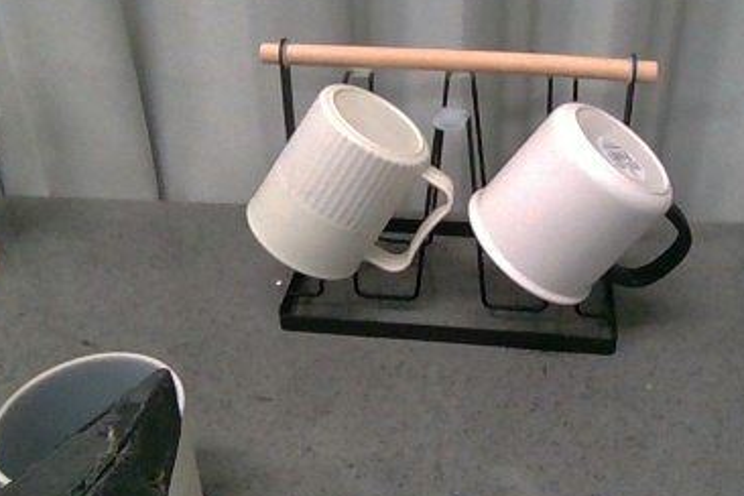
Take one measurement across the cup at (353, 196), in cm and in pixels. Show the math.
Real size ~ 11.7 cm
Endpoints: (303, 273), (408, 116)
Apparent size = sqrt((408 - 303)**2 + (273 - 116)**2) = 189 px
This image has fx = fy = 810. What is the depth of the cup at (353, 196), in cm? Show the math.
Distance = focal length * real size / apparent size = 810 * 11.7 / 189 = 50.1 cm
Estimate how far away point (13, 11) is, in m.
0.605
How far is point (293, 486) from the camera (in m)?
0.438
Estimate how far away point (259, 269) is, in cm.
61.5
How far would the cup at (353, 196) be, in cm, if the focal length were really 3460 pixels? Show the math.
Distance = focal length * real size / apparent size = 3460 * 11.7 / 189 = 214.2 cm
